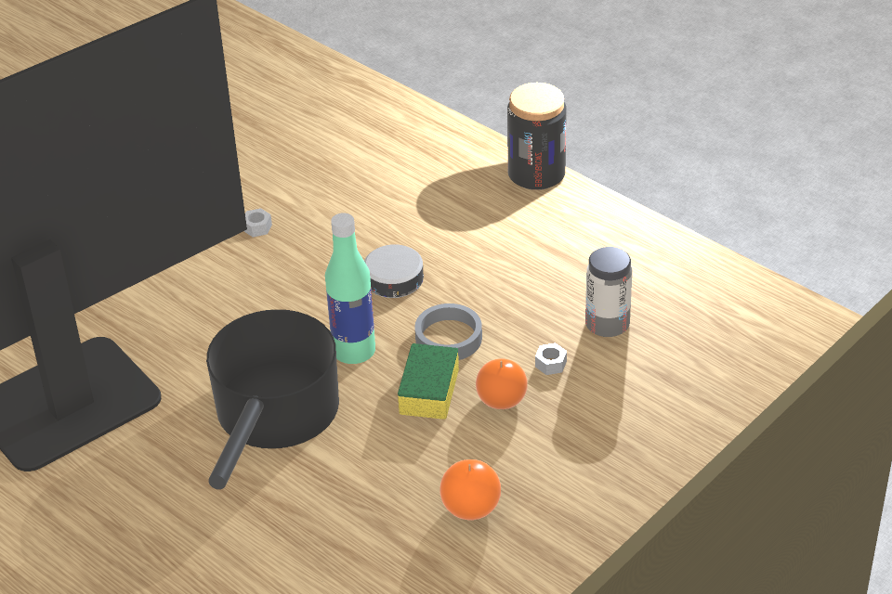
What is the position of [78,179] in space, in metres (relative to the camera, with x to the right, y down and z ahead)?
(-0.457, -0.146, 2.313)

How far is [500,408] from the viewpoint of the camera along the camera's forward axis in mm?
2459

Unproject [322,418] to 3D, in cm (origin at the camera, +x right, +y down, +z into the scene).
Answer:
(-16.2, 15.9, 244.4)

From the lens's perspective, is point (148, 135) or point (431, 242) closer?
point (148, 135)

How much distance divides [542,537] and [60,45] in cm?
135.6

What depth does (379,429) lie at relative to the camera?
2459 mm

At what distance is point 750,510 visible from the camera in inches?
93.18

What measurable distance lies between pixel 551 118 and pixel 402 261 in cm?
31.5

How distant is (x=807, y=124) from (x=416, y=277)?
1547 millimetres

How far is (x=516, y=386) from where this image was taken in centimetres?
244.1

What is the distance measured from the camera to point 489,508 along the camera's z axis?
2304mm

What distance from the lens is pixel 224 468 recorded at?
2249 mm

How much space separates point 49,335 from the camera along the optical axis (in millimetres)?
2384

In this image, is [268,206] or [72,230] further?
[268,206]

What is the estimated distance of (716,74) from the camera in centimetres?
406.6

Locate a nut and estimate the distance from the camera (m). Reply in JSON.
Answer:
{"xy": [550, 353], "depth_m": 2.543}

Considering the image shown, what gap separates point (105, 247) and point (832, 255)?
66.58 inches
